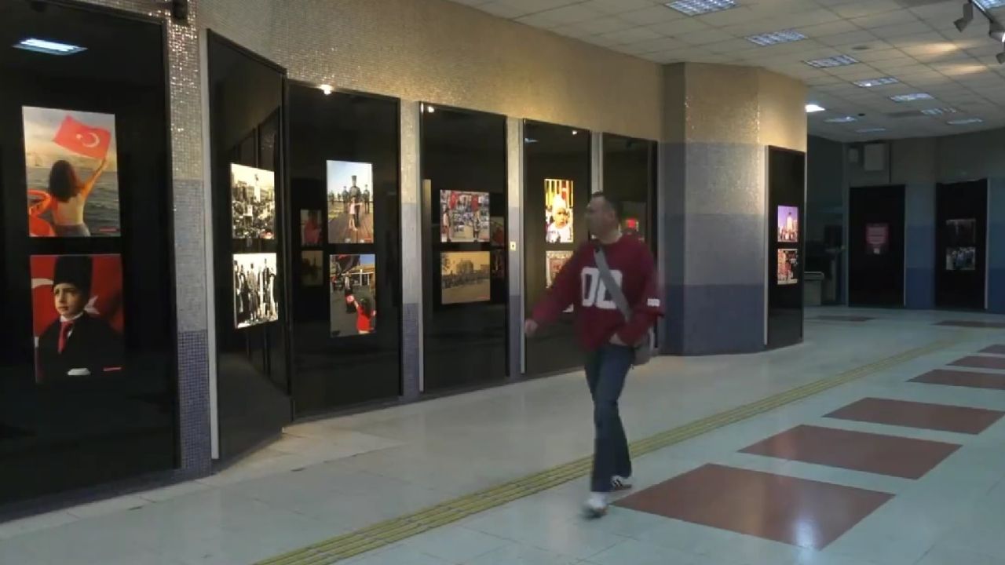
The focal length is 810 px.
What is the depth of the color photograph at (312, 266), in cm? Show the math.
Opposite edges: (312, 250), (312, 286)
True span: about 31.5 cm
Span in the image = 286 - 250 = 36 px
Depth = focal length * true span / span in the image = 810 * 31.5 / 36 = 708.8 cm
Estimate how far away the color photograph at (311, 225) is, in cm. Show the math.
Opposite edges: (310, 209), (312, 245)
True span: about 31.0 cm
Span in the image = sqrt((312 - 310)^2 + (245 - 209)^2) = 36 px
Depth = focal length * true span / span in the image = 810 * 31.0 / 36 = 697.5 cm
